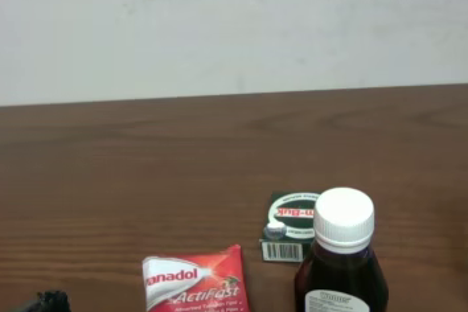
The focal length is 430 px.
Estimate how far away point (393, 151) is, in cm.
46.5
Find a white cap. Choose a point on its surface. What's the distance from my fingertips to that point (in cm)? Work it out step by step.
Where the fingertips would meet: at (261, 309), depth ≈ 9.5 cm
White cap: at (343, 205), depth ≈ 21.4 cm
Ahead = object depth - fingertip depth = 21.4 - 9.5 = 11.9 cm
Right of the fingertips ≈ 3.9 cm
Down from the fingertips ≈ -1.0 cm
Straight-line distance = sqrt(ahead^2 + right^2 + down^2) = sqrt(11.9^2 + 3.9^2 + (-1.0)^2) = 12.6 cm
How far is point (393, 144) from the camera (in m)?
0.476
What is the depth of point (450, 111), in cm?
53.7
